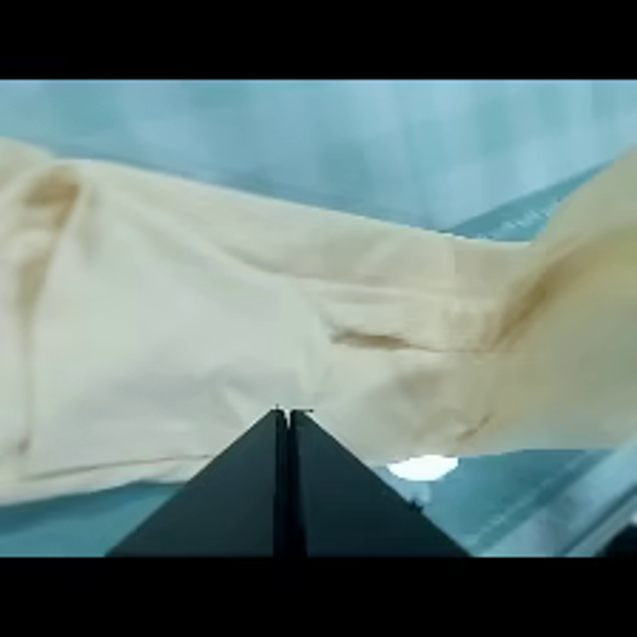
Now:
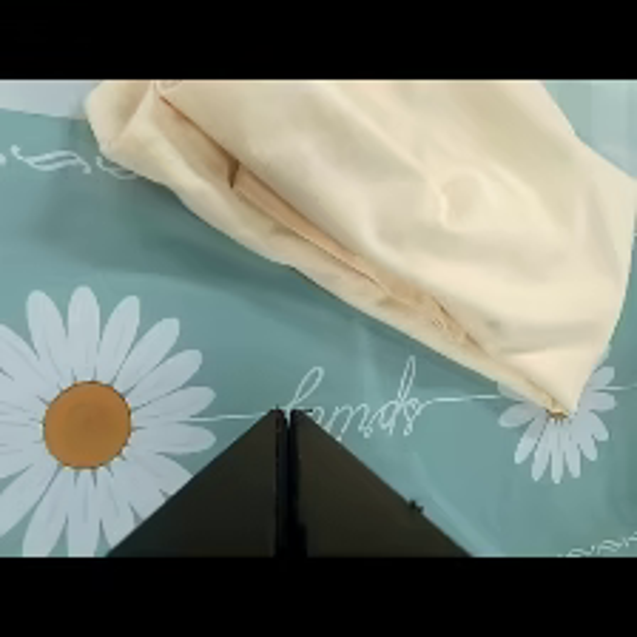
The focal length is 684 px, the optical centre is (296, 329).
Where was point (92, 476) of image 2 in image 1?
out of view
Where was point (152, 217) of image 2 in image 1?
out of view
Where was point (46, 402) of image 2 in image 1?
out of view
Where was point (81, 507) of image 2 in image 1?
out of view
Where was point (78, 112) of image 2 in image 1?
out of view
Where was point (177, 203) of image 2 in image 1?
out of view
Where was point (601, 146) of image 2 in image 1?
[386, 201]
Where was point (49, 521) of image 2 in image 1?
out of view
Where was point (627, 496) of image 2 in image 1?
[472, 495]
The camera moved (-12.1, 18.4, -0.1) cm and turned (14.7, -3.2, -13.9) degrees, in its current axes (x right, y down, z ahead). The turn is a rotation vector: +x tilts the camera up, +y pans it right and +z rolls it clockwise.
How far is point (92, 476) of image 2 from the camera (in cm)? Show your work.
Match in image 1: out of view, so can't triangulate
Estimated depth: about 29.9 cm
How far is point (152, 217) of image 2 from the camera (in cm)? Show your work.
Match in image 1: out of view, so can't triangulate
Estimated depth: about 31.5 cm
